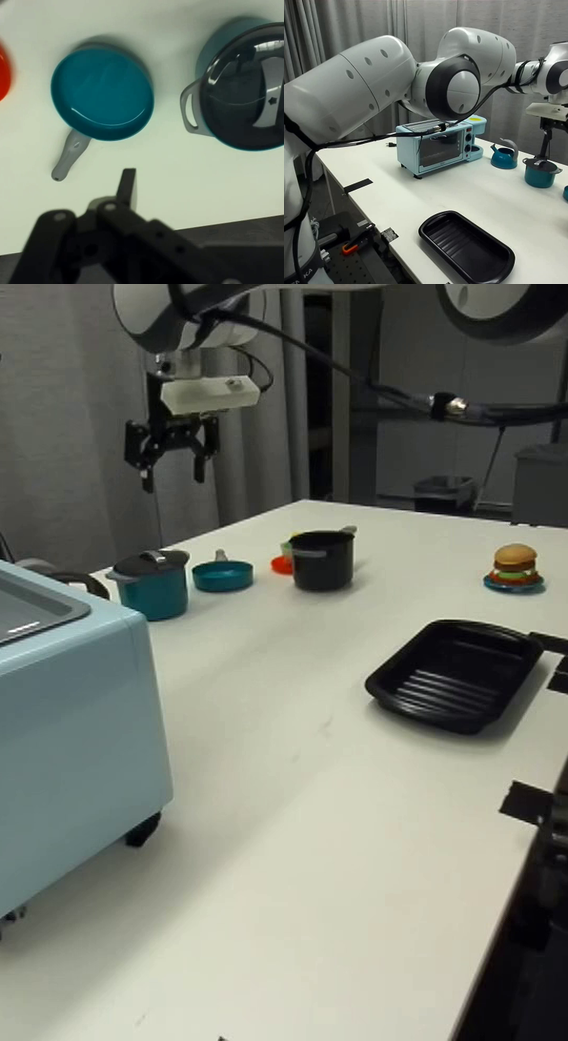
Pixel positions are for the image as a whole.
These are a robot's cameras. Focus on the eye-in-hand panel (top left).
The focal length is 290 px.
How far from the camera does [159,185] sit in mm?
432

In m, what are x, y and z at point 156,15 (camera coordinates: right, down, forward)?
(0.016, -0.129, 0.296)

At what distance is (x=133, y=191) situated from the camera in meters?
0.13

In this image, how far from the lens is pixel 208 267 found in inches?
2.93

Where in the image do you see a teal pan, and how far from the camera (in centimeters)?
(102, 92), 34.7 centimeters

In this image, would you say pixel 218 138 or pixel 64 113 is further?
pixel 64 113

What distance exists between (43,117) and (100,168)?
0.10 meters

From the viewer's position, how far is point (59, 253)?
0.09 metres

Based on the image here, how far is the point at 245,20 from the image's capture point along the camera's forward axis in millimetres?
286

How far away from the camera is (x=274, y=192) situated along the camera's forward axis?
1.410ft

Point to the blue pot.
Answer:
[212, 47]

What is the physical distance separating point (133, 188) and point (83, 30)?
230 millimetres

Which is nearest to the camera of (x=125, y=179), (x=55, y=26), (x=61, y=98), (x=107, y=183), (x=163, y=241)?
(x=163, y=241)

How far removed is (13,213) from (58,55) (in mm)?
289

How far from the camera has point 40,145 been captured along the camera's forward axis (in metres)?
0.40

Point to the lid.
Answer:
[234, 90]

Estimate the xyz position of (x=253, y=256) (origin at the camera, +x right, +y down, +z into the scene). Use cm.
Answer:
(3.5, 3.6, 8.9)

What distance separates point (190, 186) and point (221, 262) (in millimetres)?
359

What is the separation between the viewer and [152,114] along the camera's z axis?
36.3cm

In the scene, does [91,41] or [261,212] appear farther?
[261,212]
